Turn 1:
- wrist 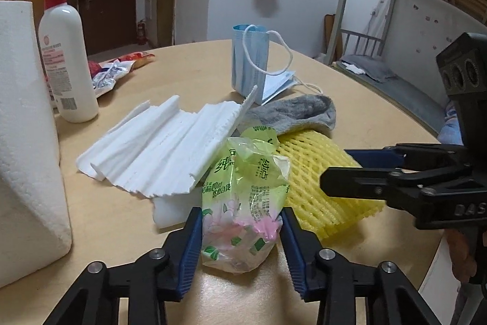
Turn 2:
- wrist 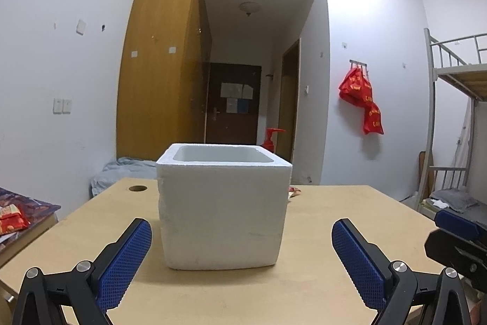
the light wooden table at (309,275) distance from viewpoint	0.277 m
